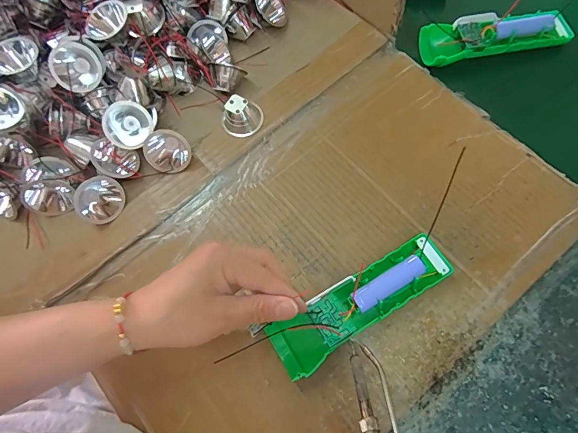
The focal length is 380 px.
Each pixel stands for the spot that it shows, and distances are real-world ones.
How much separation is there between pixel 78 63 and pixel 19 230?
166 mm

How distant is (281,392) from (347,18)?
1.269 feet

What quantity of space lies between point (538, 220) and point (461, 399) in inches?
6.49

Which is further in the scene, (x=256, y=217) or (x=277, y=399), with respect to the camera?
(x=256, y=217)

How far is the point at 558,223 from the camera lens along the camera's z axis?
321mm

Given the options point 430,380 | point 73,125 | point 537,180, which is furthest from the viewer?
point 73,125

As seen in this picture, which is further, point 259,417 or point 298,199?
point 298,199

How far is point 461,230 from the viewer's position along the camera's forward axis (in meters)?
0.337

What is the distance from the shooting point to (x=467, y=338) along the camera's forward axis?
30.5 cm

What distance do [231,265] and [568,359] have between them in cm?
27.4

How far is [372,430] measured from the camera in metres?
0.238

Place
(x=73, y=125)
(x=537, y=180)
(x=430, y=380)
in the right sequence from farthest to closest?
(x=73, y=125)
(x=537, y=180)
(x=430, y=380)

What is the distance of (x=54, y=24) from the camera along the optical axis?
0.384m

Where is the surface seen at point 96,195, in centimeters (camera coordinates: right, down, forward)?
(-18.1, -2.0, 35.7)

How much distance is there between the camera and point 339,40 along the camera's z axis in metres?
0.409

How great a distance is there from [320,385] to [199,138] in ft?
0.856

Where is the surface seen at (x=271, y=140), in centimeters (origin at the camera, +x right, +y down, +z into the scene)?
(-1.8, -7.8, 38.6)

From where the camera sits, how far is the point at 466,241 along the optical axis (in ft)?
1.094

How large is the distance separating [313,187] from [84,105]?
0.237 meters

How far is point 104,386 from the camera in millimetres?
304

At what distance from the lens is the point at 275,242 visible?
1.151 ft

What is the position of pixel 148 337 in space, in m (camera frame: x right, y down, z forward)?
(-0.092, 0.080, 0.250)

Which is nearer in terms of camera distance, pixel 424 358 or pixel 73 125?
pixel 424 358
